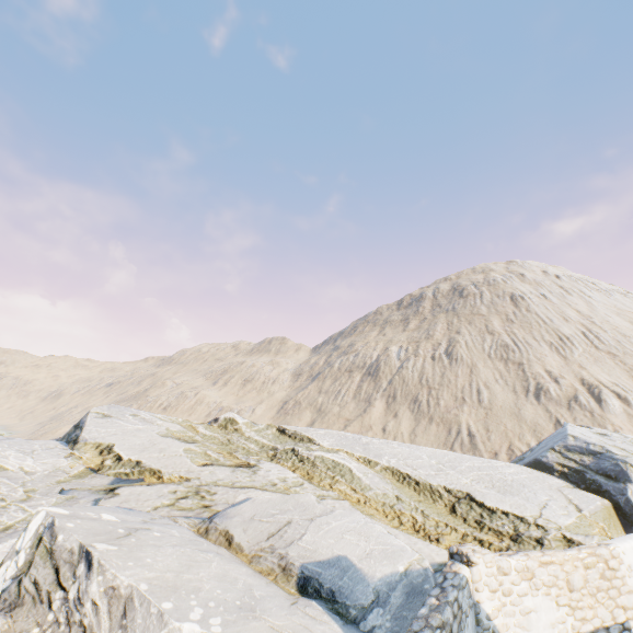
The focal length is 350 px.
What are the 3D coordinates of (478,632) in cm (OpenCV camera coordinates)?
(305, 600, 647)

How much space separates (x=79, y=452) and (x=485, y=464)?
15.6 m

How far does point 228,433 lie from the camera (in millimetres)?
14898

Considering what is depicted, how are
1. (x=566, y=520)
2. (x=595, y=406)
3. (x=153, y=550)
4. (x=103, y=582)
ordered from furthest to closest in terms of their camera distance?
(x=595, y=406), (x=566, y=520), (x=153, y=550), (x=103, y=582)

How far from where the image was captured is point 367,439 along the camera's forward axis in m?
15.3

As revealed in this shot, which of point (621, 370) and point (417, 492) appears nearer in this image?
point (417, 492)

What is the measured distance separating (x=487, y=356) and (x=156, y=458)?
55.2m

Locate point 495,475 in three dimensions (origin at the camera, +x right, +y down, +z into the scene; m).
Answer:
(7.23, 6.50, 13.99)

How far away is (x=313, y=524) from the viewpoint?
7.36 meters

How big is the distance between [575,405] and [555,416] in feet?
9.55

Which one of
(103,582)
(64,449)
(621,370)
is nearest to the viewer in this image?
(103,582)

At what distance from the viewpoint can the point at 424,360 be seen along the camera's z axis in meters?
59.7

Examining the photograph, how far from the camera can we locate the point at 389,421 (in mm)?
49244

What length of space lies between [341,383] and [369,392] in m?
7.79

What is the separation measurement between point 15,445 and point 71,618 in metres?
10.4

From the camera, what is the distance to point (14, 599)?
4529 mm

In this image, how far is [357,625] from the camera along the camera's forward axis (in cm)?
560

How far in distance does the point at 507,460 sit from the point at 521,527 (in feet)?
97.9

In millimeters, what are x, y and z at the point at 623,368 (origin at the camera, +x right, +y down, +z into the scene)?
(41480, 7274, 47144)

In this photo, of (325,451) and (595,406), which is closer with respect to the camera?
(325,451)

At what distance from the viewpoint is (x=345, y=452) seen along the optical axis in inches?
537

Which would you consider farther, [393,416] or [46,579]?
[393,416]

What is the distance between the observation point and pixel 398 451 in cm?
1458
